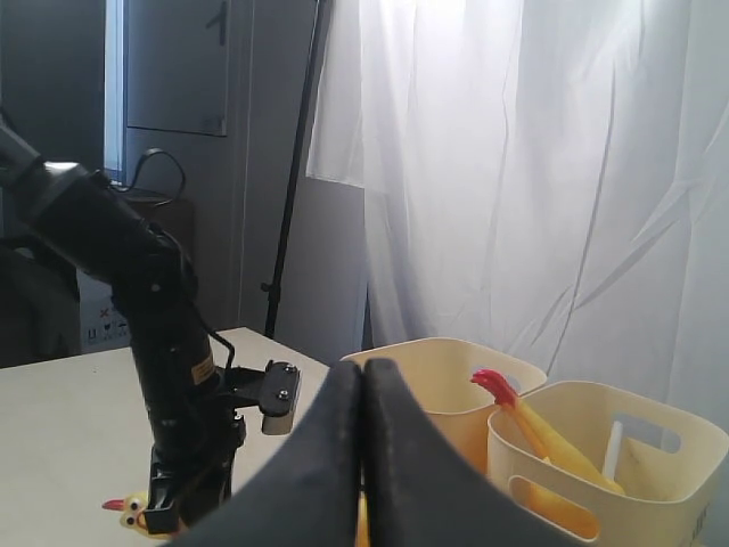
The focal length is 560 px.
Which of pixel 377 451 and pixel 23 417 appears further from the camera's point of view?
pixel 23 417

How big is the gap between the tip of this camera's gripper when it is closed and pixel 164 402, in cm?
32.8

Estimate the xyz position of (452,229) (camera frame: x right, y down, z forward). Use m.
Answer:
(0.167, -0.038, 1.040)

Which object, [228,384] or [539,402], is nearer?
[228,384]

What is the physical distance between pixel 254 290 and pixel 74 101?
96.6cm

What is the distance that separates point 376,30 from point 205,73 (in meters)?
0.96

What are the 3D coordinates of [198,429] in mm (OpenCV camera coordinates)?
(-120, 131, 415)

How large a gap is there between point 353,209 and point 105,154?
1.39 meters

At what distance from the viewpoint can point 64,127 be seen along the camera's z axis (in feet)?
6.58

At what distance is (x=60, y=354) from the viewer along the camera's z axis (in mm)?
1766

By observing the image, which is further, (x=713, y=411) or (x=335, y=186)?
(x=335, y=186)

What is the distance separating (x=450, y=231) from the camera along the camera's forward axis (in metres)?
1.04

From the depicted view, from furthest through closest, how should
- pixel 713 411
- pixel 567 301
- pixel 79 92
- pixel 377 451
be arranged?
pixel 79 92 > pixel 567 301 > pixel 713 411 > pixel 377 451

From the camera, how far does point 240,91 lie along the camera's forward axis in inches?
70.94

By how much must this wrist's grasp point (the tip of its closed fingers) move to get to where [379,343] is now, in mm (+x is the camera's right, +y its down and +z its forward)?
(41, 185, 1183)

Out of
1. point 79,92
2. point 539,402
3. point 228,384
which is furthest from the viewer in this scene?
point 79,92

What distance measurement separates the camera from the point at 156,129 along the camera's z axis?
225.9 cm

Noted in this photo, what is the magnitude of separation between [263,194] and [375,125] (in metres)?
0.63

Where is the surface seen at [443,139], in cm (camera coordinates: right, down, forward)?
(15.1, -20.6, 104.7)

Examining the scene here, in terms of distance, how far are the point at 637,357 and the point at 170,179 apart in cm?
185.0

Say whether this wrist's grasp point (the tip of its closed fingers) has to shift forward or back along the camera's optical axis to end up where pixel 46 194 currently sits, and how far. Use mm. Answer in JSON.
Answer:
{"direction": "forward", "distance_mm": 235}

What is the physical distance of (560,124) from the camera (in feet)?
2.83

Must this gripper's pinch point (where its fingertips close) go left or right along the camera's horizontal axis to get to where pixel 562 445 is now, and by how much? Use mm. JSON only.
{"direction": "right", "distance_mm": 180}

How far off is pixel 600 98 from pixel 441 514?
2.818 feet

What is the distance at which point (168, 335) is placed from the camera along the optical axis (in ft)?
1.30

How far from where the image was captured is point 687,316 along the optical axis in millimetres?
740

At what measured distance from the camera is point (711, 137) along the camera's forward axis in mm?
711
